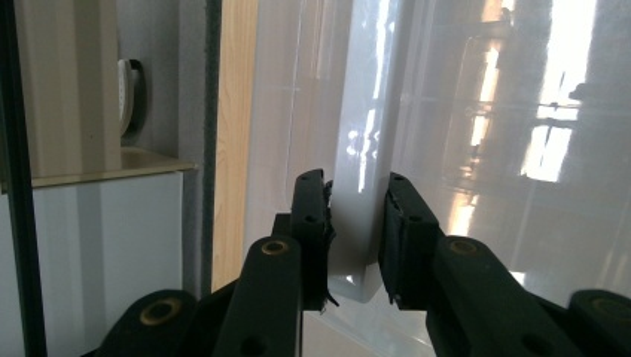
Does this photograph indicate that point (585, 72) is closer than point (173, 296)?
No

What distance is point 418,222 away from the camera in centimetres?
7.9

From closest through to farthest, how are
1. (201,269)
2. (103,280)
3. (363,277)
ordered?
(363,277)
(103,280)
(201,269)

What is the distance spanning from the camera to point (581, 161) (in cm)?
22.9

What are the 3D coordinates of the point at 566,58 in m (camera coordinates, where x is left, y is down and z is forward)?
(-0.177, -0.084, 0.227)

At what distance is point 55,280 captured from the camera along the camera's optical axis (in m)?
1.146

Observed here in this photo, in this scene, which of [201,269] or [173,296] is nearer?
[173,296]

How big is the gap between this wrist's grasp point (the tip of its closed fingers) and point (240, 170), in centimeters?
35.7

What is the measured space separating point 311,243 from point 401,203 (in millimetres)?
27

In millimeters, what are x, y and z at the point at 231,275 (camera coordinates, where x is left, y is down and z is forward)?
(129, 151, 493)

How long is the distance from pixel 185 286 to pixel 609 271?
1.673 m

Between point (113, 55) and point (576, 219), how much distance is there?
4.632ft

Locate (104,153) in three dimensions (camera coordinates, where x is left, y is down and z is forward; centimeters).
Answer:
(80.2, -9.0, 121.9)

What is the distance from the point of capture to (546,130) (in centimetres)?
23.8

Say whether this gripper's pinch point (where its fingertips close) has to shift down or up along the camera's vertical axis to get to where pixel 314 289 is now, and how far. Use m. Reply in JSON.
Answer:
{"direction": "down", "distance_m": 0.022}

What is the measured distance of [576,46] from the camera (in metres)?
0.222

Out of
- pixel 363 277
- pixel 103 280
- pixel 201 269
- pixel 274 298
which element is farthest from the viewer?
pixel 201 269

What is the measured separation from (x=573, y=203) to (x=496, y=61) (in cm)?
12.1

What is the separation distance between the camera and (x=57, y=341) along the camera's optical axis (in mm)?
1186

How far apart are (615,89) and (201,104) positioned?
1.439 m

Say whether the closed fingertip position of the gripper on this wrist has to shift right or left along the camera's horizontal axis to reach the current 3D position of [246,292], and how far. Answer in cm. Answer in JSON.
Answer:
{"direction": "left", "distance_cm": 2.3}

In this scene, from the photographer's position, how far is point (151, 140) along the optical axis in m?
1.722

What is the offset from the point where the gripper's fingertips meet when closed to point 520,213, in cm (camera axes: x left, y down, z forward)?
(-15.3, 2.1, 14.2)

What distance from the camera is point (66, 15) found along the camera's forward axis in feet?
3.436

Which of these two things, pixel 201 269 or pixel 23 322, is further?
pixel 201 269

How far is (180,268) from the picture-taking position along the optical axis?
5.097ft

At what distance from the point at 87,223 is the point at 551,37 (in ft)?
4.675
